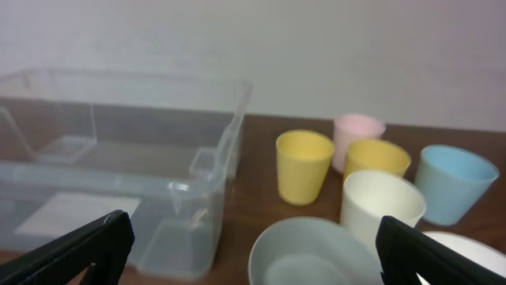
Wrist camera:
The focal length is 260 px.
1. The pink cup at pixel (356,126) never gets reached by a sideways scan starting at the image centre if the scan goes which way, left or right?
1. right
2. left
2
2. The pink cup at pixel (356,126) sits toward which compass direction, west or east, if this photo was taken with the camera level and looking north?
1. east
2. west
1
